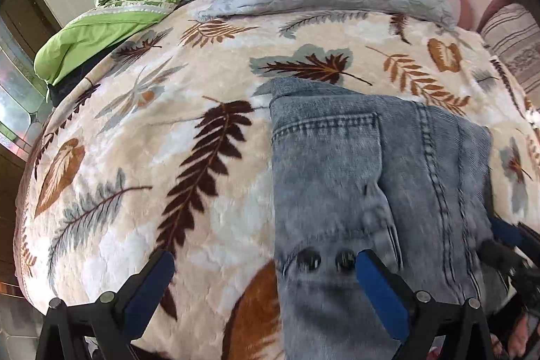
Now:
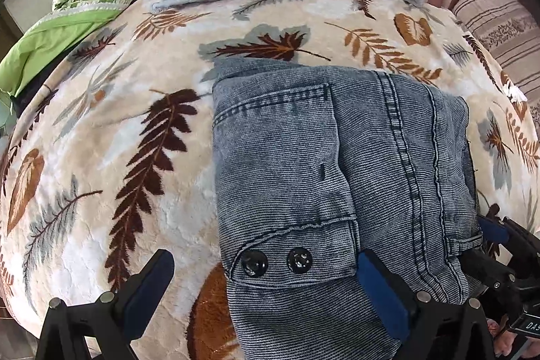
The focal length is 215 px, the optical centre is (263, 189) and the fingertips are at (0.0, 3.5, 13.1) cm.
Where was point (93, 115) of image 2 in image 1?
[143, 114]
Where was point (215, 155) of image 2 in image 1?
[277, 166]
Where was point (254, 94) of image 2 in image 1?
[313, 115]
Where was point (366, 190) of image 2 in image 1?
[403, 204]
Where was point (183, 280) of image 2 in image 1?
[231, 277]
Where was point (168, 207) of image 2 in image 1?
[222, 209]
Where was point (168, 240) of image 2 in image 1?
[220, 239]
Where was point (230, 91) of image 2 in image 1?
[290, 109]
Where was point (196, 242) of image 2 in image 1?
[247, 242]
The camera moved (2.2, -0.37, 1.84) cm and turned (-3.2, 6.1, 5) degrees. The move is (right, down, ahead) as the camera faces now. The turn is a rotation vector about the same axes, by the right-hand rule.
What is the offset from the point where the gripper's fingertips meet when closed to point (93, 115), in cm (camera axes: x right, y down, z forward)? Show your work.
Same point in image 1: (143, 114)
Lens distortion: too large to triangulate
Depth: about 18.0 cm
Right of the camera: about -19.7 cm
Down from the camera: about -8.6 cm
Offset = (right, down, depth) - fingertips = (-19.7, -8.6, 18.0) - (0.0, 3.5, 13.1) = (-19.7, -12.1, 4.9) cm
Between the fingers? no
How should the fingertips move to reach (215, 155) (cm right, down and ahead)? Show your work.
Same point in image 1: (277, 166)
Lens distortion: small
Without the rotation = (277, 166) rotated by (3.2, -6.1, -5) degrees = (252, 154)
Disparity in x = 252 - 215 = 37 px
Pixels from centre = 252 - 263 = -11 px
Depth = (focal length * move right - pixels from centre * move ahead) / disparity = (215 * 2.2 - (-11) * 1.84) / 37 = (473 - (-20.24)) / 37 = 493.24 / 37 = 13.3 cm
Right of the camera = (x - centre x) * depth / focal length = (215 - 263) * 13.3 / 215 = -3.0 cm
Down from the camera = (y - centre y) * depth / focal length = (155 - 189) * 13.3 / 215 = -2.1 cm
Offset = (right, down, depth) - fingertips = (-3.0, -2.1, 13.3) - (0.0, 3.5, 13.1) = (-3.0, -5.6, 0.2) cm
Between the fingers? no
